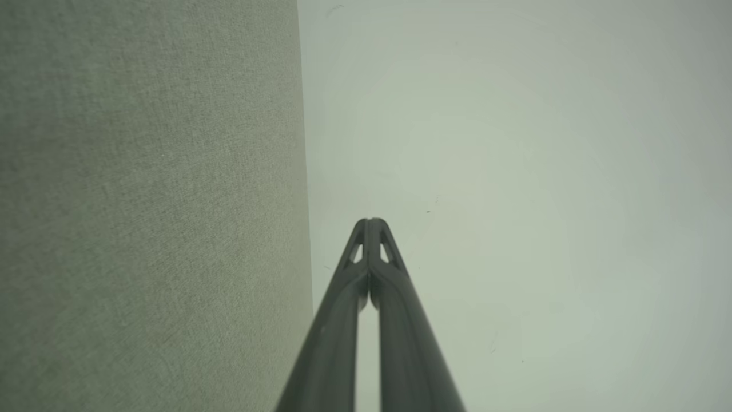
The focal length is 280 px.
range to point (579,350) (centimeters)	75.3
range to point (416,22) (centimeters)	50.6
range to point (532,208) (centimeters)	61.5
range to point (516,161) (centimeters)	57.9
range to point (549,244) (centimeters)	64.2
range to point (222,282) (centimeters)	18.7
